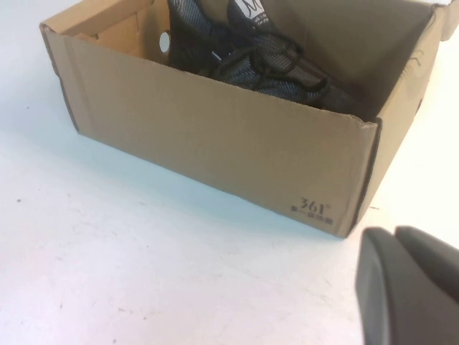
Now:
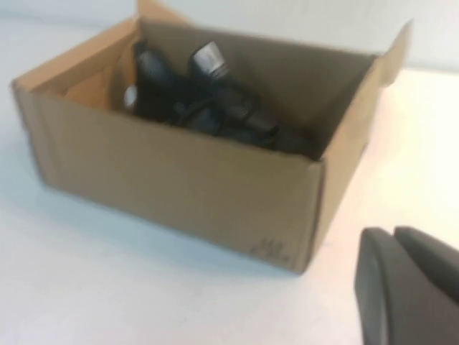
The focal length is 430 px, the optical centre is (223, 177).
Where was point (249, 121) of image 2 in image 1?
[292, 73]
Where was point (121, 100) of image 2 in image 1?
[156, 46]
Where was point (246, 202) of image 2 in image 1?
[287, 161]
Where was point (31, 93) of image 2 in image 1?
[62, 35]
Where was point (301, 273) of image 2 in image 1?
[345, 237]
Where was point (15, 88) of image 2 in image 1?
[43, 31]
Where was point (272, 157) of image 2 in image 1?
[322, 113]
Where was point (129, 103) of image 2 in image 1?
[164, 49]
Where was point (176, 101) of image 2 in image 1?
[213, 50]
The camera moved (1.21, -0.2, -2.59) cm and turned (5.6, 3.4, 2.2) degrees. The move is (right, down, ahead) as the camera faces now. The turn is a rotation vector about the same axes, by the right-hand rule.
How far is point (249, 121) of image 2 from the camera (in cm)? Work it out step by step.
In image 1: (292, 73)
Lens distortion: small
Without the rotation = (292, 73) rotated by (-5.6, -3.4, -2.2) degrees = (262, 115)
Shift in x = 262 − 249 = 13 px
Pixels from centre = 262 − 223 = 39 px
Depth = (focal length × move right − pixels from centre × move ahead) ÷ shift = (430 × 1.21 − 39 × (-2.59)) ÷ 13 = (520.3 − (-101.01)) ÷ 13 = 621.31 ÷ 13 = 47.8 cm
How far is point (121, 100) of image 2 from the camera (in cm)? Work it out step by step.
In image 1: (156, 46)
Lens distortion: small
Without the rotation = (156, 46) rotated by (-5.6, -3.4, -2.2) degrees = (127, 93)
Shift in y = 93 − 100 = -7 px, too small to triangulate
Depth ≈ 56.4 cm
